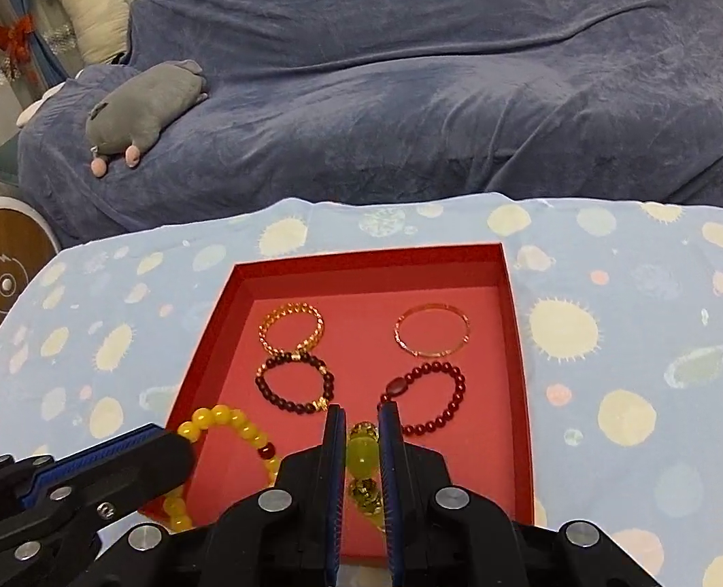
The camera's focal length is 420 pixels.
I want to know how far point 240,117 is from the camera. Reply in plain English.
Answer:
From where the picture was taken, point 240,117 is about 0.981 metres away.
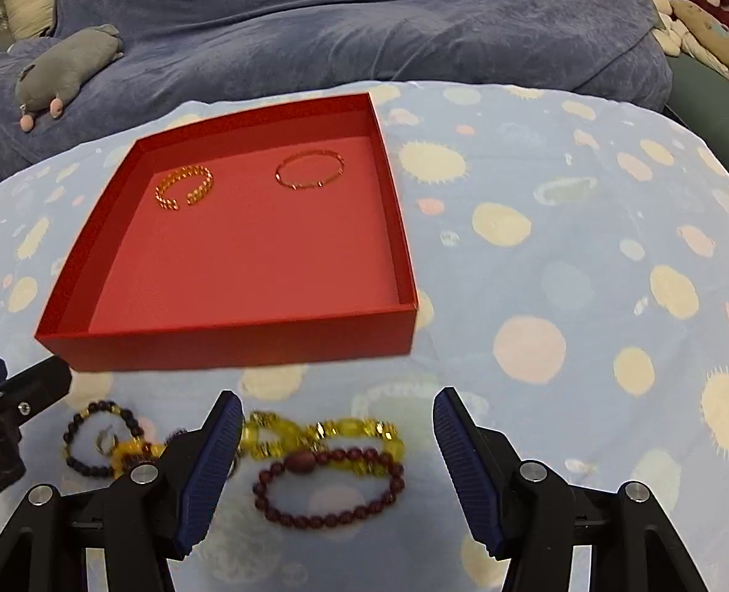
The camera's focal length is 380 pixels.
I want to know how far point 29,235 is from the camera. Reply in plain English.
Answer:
From where the picture was taken, point 29,235 is about 0.327 metres away.
